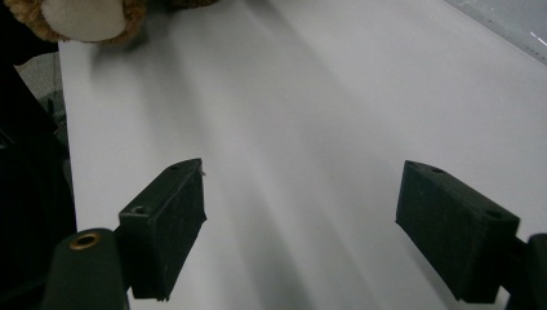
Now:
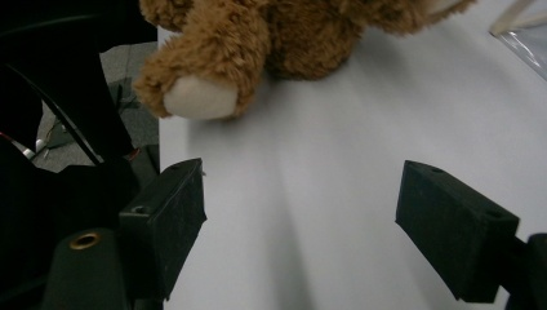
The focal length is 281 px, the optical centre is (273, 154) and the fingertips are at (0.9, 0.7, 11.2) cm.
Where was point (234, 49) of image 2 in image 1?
out of view
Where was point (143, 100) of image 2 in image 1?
[20, 14]
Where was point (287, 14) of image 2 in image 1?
out of view
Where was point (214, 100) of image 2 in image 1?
[98, 7]
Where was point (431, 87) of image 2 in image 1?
out of view
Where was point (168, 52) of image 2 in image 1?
out of view
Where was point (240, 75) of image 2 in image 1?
out of view
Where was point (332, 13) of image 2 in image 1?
out of view
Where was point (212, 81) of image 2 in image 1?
out of view
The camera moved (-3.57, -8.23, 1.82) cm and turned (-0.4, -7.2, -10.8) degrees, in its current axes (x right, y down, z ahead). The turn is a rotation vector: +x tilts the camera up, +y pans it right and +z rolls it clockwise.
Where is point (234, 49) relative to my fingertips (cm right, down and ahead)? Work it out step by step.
Same point in image 1: out of view, so can't triangulate
Depth by eye ≈ 17.4 cm
Right of the camera = (x − centre x) × depth ÷ focal length = (234 − 273) × 17.4 ÷ 281 = -2.4 cm
Down from the camera = (y − centre y) × depth ÷ focal length = (49 − 154) × 17.4 ÷ 281 = -6.5 cm
From the fingertips = (right, down, depth) − fingertips = (-2.4, -6.5, 17.4) − (0.9, 0.7, 11.2) = (-3.3, -7.2, 6.2) cm
Between the fingers? no
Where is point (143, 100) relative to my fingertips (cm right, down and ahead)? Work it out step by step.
Same point in image 1: (20, 14)
Lens distortion: small
Without the rotation = (20, 14) rotated by (0.4, 7.2, 10.8) degrees = (104, -14)
Shift in y = -14 − 100 = -114 px
Pixels from centre = -14 − 154 = -168 px
Depth = (focal length × move down − pixels from centre × move ahead) ÷ shift = (281 × (-8.23) − (-168) × 1.82) ÷ (-114) = (-2312.63 − (-305.76)) ÷ (-114) = -2006.87 ÷ (-114) = 17.6 cm
Right of the camera = (x − centre x) × depth ÷ focal length = (143 − 273) × 17.6 ÷ 281 = -8.1 cm
Down from the camera = (y − centre y) × depth ÷ focal length = (100 − 154) × 17.6 ÷ 281 = -3.4 cm
From the fingertips = (right, down, depth) − fingertips = (-8.1, -3.4, 17.6) − (0.9, 0.7, 11.2) = (-9.0, -4.1, 6.4) cm
Between the fingers? no
